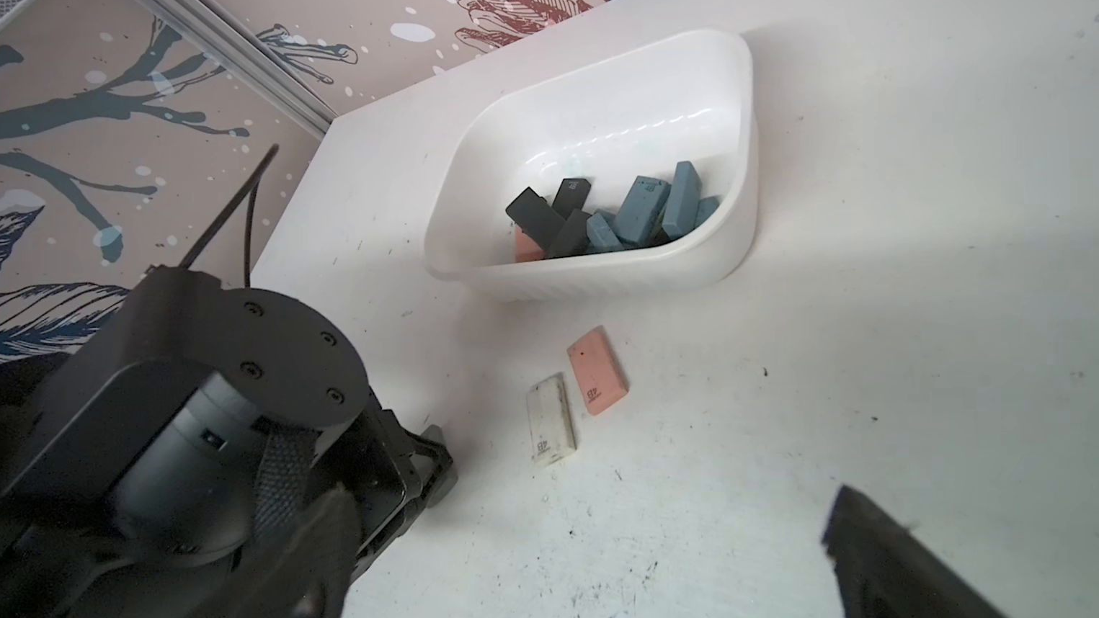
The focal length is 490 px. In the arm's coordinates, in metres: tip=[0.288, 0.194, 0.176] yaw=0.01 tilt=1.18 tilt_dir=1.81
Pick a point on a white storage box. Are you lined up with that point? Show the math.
White storage box: at (655, 107)
Where the gripper would land if lowered straight down: (776, 585)
Offset right in the image ≈ -0.021 m
Offset up in the image ≈ 0.284 m
Image right, in the arm's axes = (cos(yaw), sin(yaw)) = (cos(0.01), sin(0.01)) = (1.000, 0.010)
Image up, in the arm's axes = (-sin(yaw), cos(yaw)) = (-0.010, 1.000)
Move = offset right · image right + offset up · image up = -0.021 · (1.000, 0.010) + 0.284 · (-0.010, 1.000) = (-0.024, 0.284) m
Target = tip + move = (0.288, 0.194) + (-0.024, 0.284) = (0.264, 0.478) m
Length of the move = √((-0.024)² + 0.284²) = 0.285 m
Lined up (within 0.02 m)? 0.285 ≥ 0.02, so no
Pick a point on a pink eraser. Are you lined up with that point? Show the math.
Pink eraser: at (602, 383)
Where the gripper would land if lowered straight down: (776, 585)
Offset right in the image ≈ -0.078 m
Offset up in the image ≈ 0.096 m
Image right, in the arm's axes = (cos(yaw), sin(yaw)) = (cos(0.01), sin(0.01)) = (1.000, 0.010)
Image up, in the arm's axes = (-sin(yaw), cos(yaw)) = (-0.010, 1.000)
Move = offset right · image right + offset up · image up = -0.078 · (1.000, 0.010) + 0.096 · (-0.010, 1.000) = (-0.079, 0.095) m
Target = tip + move = (0.288, 0.194) + (-0.079, 0.095) = (0.209, 0.289) m
Length of the move = √((-0.079)² + 0.095²) = 0.124 m
Lined up (within 0.02 m)? 0.124 ≥ 0.02, so no
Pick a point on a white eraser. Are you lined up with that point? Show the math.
White eraser: at (550, 419)
Where the gripper would land if lowered straight down: (776, 585)
Offset right in the image ≈ -0.116 m
Offset up in the image ≈ 0.082 m
Image right, in the arm's axes = (cos(yaw), sin(yaw)) = (cos(0.01), sin(0.01)) = (1.000, 0.010)
Image up, in the arm's axes = (-sin(yaw), cos(yaw)) = (-0.010, 1.000)
Move = offset right · image right + offset up · image up = -0.116 · (1.000, 0.010) + 0.082 · (-0.010, 1.000) = (-0.117, 0.081) m
Target = tip + move = (0.288, 0.194) + (-0.117, 0.081) = (0.171, 0.275) m
Length of the move = √((-0.117)² + 0.081²) = 0.142 m
Lined up (within 0.02 m)? 0.142 ≥ 0.02, so no
